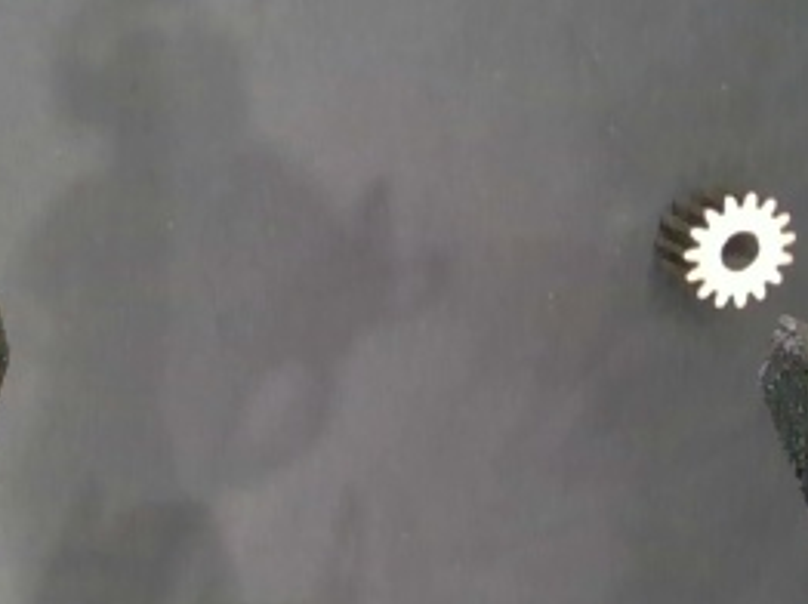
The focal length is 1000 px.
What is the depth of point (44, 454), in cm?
38.3
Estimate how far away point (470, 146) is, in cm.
36.0
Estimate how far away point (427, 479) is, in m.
0.402
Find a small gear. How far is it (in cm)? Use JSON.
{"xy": [723, 232], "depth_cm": 35.7}
